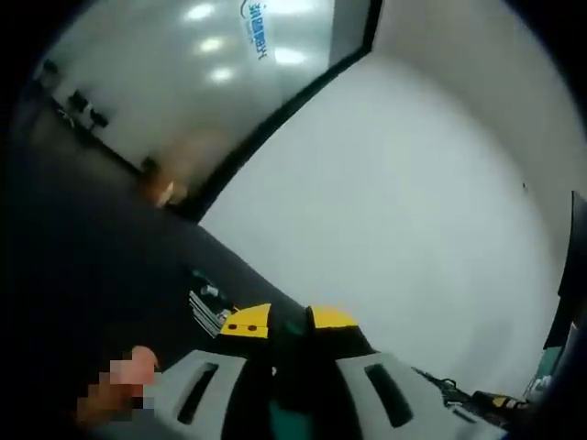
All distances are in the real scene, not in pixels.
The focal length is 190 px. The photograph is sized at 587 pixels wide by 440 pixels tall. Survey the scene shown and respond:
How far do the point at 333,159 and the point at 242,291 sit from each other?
58.2 centimetres

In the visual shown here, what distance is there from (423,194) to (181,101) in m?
0.89

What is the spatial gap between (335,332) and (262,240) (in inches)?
23.61

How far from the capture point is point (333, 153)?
72.6 cm

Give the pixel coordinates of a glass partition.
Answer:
(183, 82)

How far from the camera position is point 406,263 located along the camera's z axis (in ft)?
2.07

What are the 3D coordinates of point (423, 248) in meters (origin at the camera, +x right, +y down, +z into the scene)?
(0.491, 0.112, 0.641)

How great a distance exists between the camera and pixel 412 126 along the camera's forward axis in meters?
0.76

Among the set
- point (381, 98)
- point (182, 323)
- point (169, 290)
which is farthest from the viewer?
point (381, 98)

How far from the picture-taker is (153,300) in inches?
5.13

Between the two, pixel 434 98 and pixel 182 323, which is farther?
pixel 434 98

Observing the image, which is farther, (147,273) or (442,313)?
(442,313)

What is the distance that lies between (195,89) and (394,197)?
0.75 meters

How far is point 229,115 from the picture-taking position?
1.770 feet

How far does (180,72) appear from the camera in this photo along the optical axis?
28.0 centimetres

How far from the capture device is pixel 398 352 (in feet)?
1.83

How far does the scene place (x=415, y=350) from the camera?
55.3cm

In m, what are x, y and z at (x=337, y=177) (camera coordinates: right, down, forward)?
(0.151, -0.159, 0.705)
